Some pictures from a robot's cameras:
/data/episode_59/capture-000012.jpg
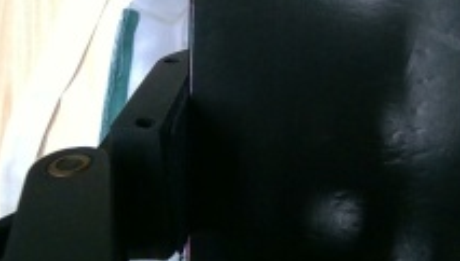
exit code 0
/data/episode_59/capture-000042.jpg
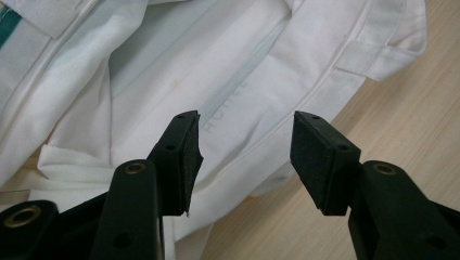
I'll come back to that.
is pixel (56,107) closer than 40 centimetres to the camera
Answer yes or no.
Yes
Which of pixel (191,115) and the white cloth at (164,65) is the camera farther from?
The white cloth at (164,65)
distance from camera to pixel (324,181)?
About 8.1 centimetres
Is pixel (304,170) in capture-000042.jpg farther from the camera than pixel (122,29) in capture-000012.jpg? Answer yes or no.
No
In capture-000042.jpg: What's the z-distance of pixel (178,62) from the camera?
About 21.9 centimetres
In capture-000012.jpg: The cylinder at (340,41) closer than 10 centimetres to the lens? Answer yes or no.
Yes
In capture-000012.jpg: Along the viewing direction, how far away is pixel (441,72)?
About 7.6 centimetres
